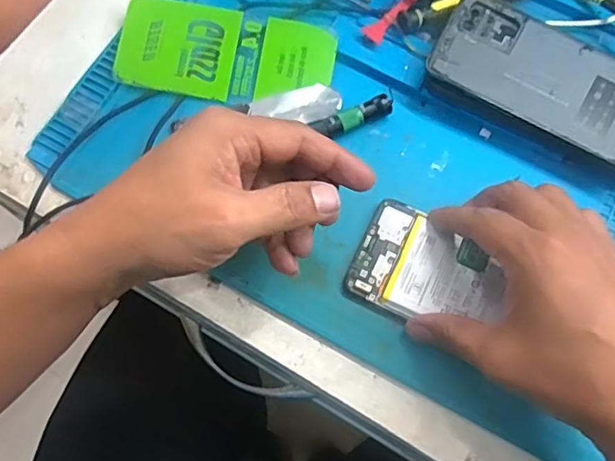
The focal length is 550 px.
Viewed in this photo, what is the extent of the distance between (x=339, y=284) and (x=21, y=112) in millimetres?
257

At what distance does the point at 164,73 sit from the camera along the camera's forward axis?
39.3 cm

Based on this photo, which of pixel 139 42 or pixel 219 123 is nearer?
pixel 219 123

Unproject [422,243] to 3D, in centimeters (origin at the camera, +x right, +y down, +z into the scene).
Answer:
(7.3, 0.8, 35.8)

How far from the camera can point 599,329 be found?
0.253 meters

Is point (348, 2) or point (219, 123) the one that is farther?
point (348, 2)

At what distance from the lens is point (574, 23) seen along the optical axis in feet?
1.393

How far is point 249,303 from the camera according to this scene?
0.356 m

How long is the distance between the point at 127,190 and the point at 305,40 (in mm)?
200

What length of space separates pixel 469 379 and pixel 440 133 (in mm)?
170

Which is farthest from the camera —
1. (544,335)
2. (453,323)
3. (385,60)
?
(385,60)

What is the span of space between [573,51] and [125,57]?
31.3 centimetres

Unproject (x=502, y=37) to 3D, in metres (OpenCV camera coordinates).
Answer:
(0.134, -0.134, 0.388)

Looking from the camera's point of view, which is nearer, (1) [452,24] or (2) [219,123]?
(2) [219,123]

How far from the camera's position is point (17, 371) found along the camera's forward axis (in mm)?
310

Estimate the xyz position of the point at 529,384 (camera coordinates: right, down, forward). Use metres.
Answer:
(0.106, 0.074, 0.269)

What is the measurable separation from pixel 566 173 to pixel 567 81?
0.203ft

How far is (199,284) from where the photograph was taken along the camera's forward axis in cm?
35.7

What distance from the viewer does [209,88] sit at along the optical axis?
1.298 ft

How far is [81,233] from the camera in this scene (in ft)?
0.875

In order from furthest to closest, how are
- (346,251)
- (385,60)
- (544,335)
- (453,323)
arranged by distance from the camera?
(385,60) → (346,251) → (453,323) → (544,335)

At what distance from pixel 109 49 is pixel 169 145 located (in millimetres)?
177

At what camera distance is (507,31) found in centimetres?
38.9
